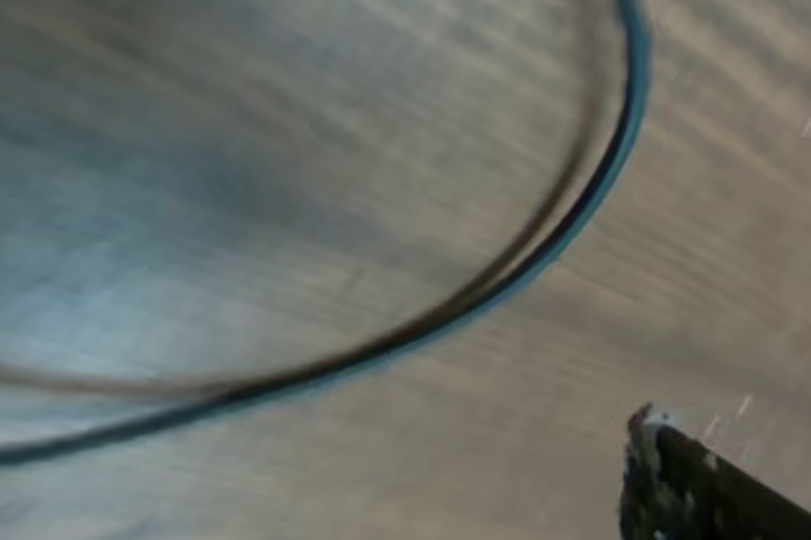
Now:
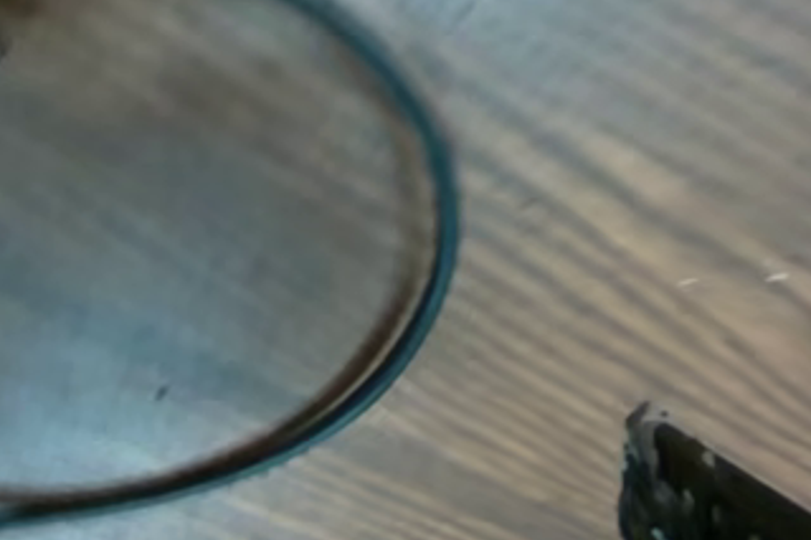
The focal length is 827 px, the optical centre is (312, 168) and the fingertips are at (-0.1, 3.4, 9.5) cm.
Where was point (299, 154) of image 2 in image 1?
[492, 39]
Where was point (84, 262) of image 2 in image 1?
[293, 162]
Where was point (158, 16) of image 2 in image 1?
out of view
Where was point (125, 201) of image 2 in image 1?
[333, 101]
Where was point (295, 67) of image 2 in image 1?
out of view
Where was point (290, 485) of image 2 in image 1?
[465, 338]
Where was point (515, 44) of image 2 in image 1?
out of view
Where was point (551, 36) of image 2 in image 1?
out of view
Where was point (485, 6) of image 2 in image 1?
out of view
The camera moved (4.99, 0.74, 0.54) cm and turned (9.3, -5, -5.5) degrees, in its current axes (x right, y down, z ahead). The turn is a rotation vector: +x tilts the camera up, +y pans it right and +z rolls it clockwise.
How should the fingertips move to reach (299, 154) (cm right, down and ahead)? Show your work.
Match in image 1: (492, 39)
Lens distortion: small
Without the rotation = (492, 39) rotated by (-9.3, 5, 5.5) degrees = (572, 194)
Disparity in x = 572 - 299 = 273 px
Pixels from centre = 572 - 312 = 260 px
Depth = (focal length * move right - pixels from centre * move ahead) / disparity = (827 * 4.99 - 260 * 0.54) / 273 = (4126.73 - 140.4) / 273 = 3986.33 / 273 = 14.6 cm
Right of the camera = (x - centre x) * depth / focal length = (299 - 312) * 14.6 / 827 = -0.2 cm
Down from the camera = (y - centre y) * depth / focal length = (154 - 168) * 14.6 / 827 = -0.2 cm
Offset = (right, down, depth) - fingertips = (-0.2, -0.2, 14.6) - (-0.1, 3.4, 9.5) = (-0.1, -3.6, 5.1) cm
Would the fingertips close on that exact spot? no
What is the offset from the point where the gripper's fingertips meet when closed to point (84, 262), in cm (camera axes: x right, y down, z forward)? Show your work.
Match in image 1: (293, 162)
Lens distortion: small
Without the rotation = (293, 162) rotated by (-9.3, 5, 5.5) degrees = (360, 299)
Disparity in x = 360 - 84 = 276 px
Pixels from centre = 360 - 312 = 48 px
Depth = (focal length * move right - pixels from centre * move ahead) / disparity = (827 * 4.99 - 48 * 0.54) / 276 = (4126.73 - 25.92) / 276 = 4100.81 / 276 = 14.9 cm
Right of the camera = (x - centre x) * depth / focal length = (84 - 312) * 14.9 / 827 = -4.1 cm
Down from the camera = (y - centre y) * depth / focal length = (262 - 168) * 14.9 / 827 = 1.7 cm
Offset = (right, down, depth) - fingertips = (-4.1, 1.7, 14.9) - (-0.1, 3.4, 9.5) = (-4.0, -1.7, 5.4) cm
Would the fingertips close on that exact spot? no
